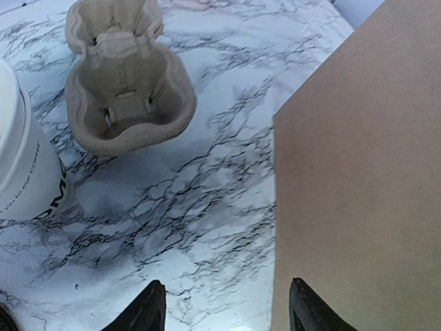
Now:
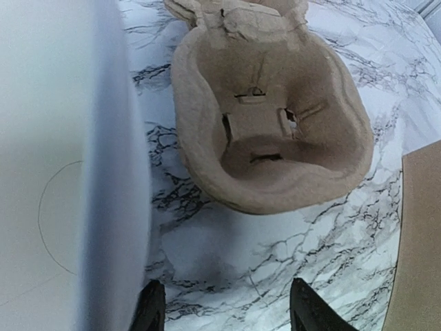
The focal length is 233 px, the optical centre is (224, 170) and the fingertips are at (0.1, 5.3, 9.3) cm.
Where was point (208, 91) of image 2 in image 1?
[83, 94]
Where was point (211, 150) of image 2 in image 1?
[83, 123]
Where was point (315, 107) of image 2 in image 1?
[160, 91]
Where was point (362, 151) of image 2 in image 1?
[184, 109]
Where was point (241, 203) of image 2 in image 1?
[95, 147]
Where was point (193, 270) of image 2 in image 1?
[95, 209]
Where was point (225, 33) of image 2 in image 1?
[99, 57]
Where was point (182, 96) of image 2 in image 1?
[69, 99]
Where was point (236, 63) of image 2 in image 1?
[108, 74]
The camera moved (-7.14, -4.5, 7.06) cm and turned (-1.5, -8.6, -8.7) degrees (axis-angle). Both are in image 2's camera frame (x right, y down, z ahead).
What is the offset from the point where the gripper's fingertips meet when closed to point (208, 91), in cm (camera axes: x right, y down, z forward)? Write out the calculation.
Match in image 1: (83, 94)
Lens distortion: too large to triangulate
Depth by eye ≈ 10.0 cm
Right of the camera = (x - centre x) × depth / focal length = (208 - 224) × 10.0 / 233 = -0.7 cm
Down from the camera = (y - centre y) × depth / focal length = (91 - 170) × 10.0 / 233 = -3.4 cm
Offset = (right, down, depth) - fingertips = (-0.7, -3.4, 10.0) - (0.1, 5.3, 9.3) = (-0.8, -8.7, 0.7) cm
Between the fingers? no
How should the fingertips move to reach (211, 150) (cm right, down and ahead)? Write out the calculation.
Match in image 1: (83, 123)
Lens distortion: too large to triangulate
Depth by eye ≈ 9.4 cm
Right of the camera = (x - centre x) × depth / focal length = (211 - 224) × 9.4 / 233 = -0.5 cm
Down from the camera = (y - centre y) × depth / focal length = (150 - 170) × 9.4 / 233 = -0.8 cm
Offset = (right, down, depth) - fingertips = (-0.5, -0.8, 9.4) - (0.1, 5.3, 9.3) = (-0.6, -6.1, 0.1) cm
Between the fingers? no
